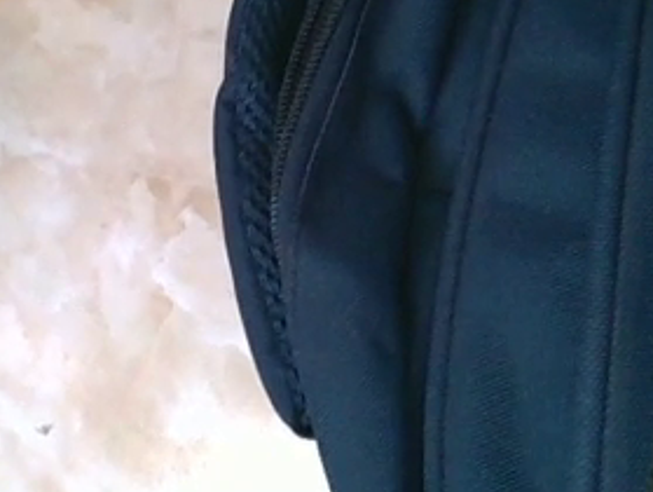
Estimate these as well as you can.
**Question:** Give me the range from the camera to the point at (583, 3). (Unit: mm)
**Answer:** 176 mm

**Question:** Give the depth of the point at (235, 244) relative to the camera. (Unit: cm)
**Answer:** 22.4 cm

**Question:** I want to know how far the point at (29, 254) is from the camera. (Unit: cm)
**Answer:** 32.9 cm

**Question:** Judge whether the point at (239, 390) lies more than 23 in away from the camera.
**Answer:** nope

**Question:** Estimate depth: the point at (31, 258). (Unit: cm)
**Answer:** 32.9 cm

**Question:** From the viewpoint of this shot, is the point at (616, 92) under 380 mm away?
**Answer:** yep

